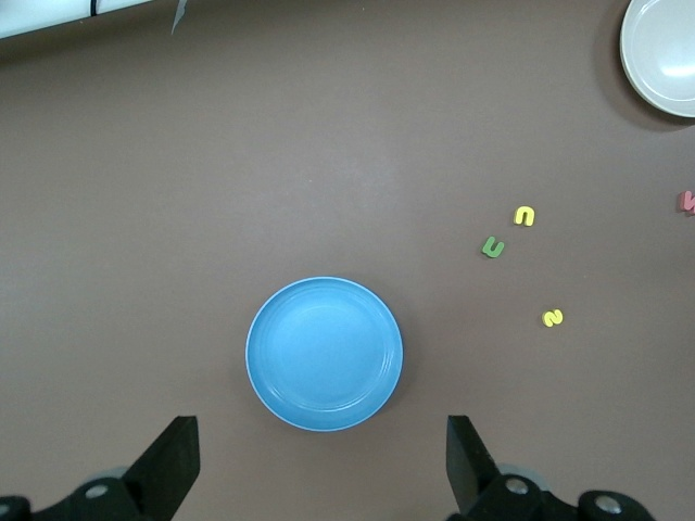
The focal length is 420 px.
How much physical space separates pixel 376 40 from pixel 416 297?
0.34 m

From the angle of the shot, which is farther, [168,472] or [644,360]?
[644,360]

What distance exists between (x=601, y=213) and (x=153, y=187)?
1.933ft

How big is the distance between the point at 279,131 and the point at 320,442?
41.2 cm

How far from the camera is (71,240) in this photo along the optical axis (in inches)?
21.38

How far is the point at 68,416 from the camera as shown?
1.806 ft

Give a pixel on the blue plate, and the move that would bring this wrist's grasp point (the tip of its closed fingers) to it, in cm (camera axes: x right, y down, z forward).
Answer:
(324, 353), offset (-2.5, 5.3, 38.6)

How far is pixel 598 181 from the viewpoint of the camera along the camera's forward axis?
1.817ft

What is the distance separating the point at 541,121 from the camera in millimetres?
549

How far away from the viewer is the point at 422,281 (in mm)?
555

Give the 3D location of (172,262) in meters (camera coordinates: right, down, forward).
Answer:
(-0.233, -0.004, 0.547)

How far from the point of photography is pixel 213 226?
546 mm

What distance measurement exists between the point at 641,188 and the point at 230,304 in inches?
22.25

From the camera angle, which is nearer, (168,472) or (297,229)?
(168,472)

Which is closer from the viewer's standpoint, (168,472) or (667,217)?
(168,472)

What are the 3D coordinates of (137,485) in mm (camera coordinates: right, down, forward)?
(-57, 59, 112)

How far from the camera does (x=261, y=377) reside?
0.54 meters

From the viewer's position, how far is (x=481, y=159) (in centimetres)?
55.0
